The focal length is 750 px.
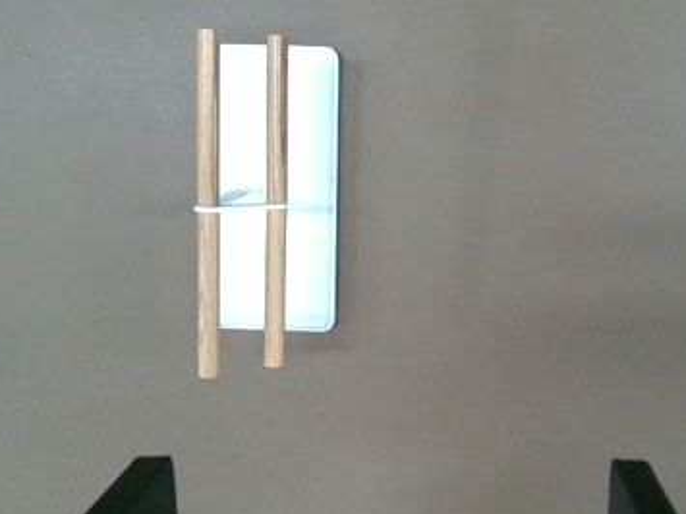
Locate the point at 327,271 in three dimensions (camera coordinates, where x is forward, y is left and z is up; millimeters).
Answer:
(633, 11, -12)

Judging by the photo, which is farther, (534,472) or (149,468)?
(534,472)

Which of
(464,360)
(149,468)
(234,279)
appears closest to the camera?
(149,468)

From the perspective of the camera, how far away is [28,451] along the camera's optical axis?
70.2 centimetres

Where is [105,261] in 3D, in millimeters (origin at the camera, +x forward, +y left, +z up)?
(668, 199, -3)

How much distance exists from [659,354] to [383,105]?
318mm

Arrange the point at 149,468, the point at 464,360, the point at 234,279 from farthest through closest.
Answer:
the point at 464,360 > the point at 234,279 > the point at 149,468

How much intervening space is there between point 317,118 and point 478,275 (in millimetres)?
187

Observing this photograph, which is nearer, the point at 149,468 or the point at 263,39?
the point at 149,468

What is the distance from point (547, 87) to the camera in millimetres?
599

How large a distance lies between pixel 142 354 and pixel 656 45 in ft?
1.667

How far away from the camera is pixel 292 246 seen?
0.629 meters

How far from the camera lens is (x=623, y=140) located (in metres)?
0.597

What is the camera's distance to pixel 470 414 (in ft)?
2.127

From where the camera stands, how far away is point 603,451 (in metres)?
0.638

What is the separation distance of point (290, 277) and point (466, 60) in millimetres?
231

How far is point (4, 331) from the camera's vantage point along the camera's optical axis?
688mm

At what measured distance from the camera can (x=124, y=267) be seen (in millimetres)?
666

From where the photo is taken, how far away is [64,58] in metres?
0.646

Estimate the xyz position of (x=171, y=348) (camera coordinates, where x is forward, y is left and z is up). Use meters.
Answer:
(0.672, 0.145, -0.078)

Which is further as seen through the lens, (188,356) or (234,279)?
(188,356)

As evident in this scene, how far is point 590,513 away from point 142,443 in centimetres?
39.9

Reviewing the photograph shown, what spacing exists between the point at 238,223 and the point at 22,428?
29.5 cm
